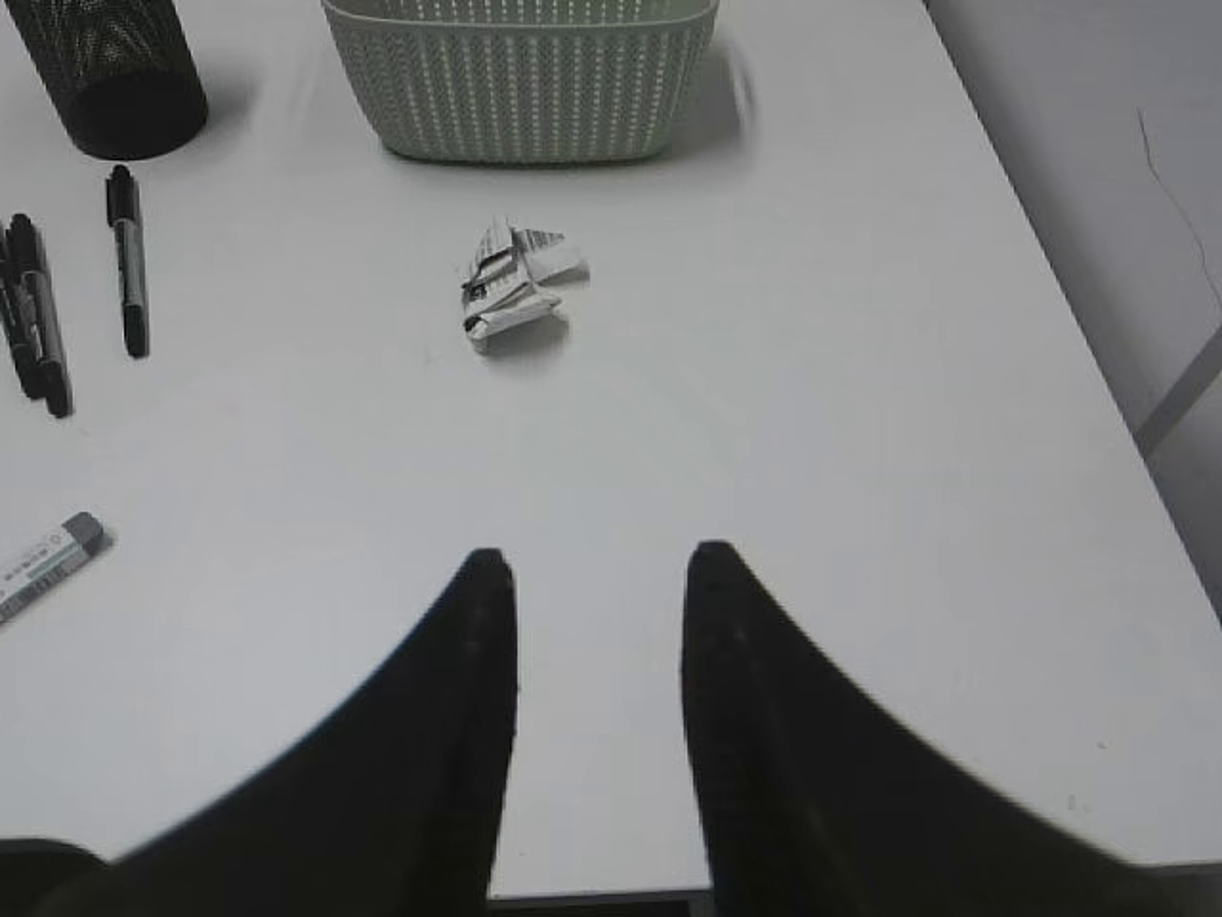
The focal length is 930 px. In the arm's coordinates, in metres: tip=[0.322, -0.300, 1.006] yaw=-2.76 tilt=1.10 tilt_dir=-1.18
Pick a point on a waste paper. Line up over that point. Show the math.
Waste paper: pixel (518, 287)
Where the gripper would land: below the picture
Gap right in the picture ≈ -0.039 m
Gap up in the picture ≈ 0.265 m
Picture right, in the arm's axes = (cos(yaw), sin(yaw)) = (cos(-2.76), sin(-2.76)) = (-0.928, -0.372)
Picture up, in the arm's axes = (-sin(yaw), cos(yaw)) = (0.372, -0.928)
Move = gap right × picture right + gap up × picture up = -0.039 × (-0.928, -0.372) + 0.265 × (0.372, -0.928) = (0.135, -0.231) m
New position = tip + move = (0.322, -0.300) + (0.135, -0.231) = (0.457, -0.531) m
Length of the move = √(0.135² + (-0.231)²) = 0.268 m
Lined up before moving (within 0.02 m)? 0.268 ≥ 0.02, so no
